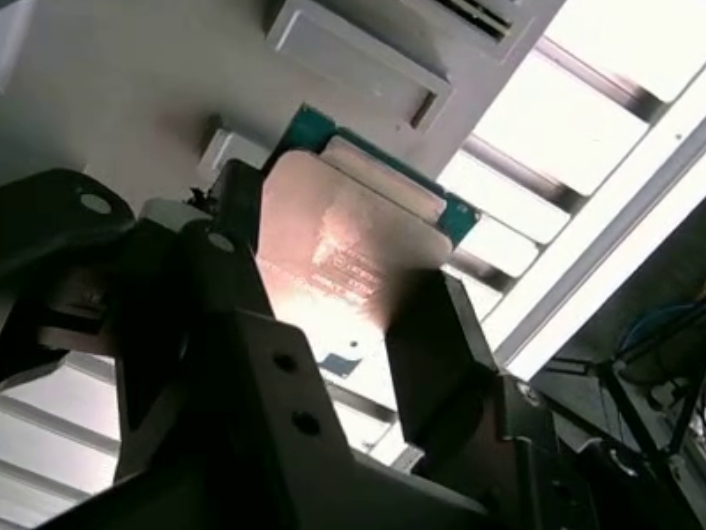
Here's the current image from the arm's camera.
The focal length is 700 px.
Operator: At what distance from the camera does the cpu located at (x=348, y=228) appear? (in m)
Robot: The cpu located at (x=348, y=228) lies at roughly 0.145 meters from the camera.
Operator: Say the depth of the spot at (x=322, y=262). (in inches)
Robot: Measured from the camera, the spot at (x=322, y=262) is 5.8 inches away.
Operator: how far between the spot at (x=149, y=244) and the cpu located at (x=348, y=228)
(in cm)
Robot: Measured point to point, the spot at (x=149, y=244) and the cpu located at (x=348, y=228) are 4.9 centimeters apart.
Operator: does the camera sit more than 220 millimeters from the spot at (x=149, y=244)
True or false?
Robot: false
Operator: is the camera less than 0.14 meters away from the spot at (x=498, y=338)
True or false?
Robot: false
